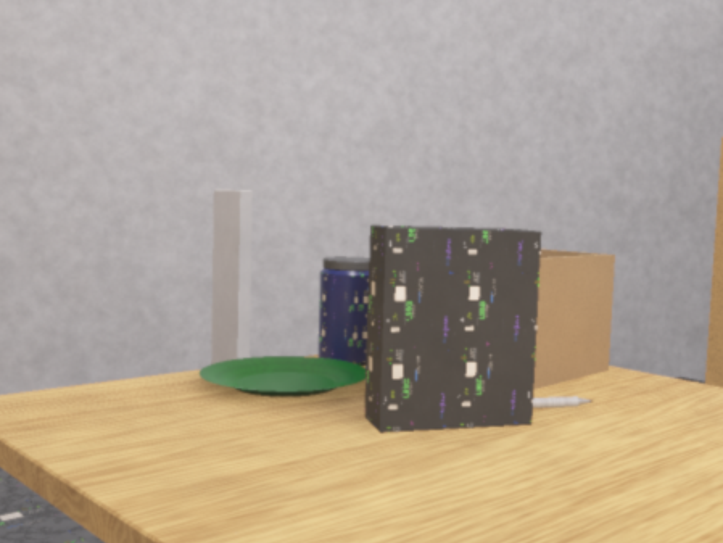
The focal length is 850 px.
What's the z-distance of the plate @ (284,376) from the camera? [millimetres] Number only.
Answer:
1121
Please tell me the depth of the point at (586,355) as seen from the camera. [millimetres] Number only.
Answer:
1177
How far is the jar @ (343,308) from me, looking through this camera? [millimetres] Number only.
Answer:
1200
camera to the box @ (451,327) distance pls
[millimetres] Number only.
Answer:
883
Would the point at (537,387) be farther from the viewpoint than the point at (491,364)? Yes or no?
Answer:
yes
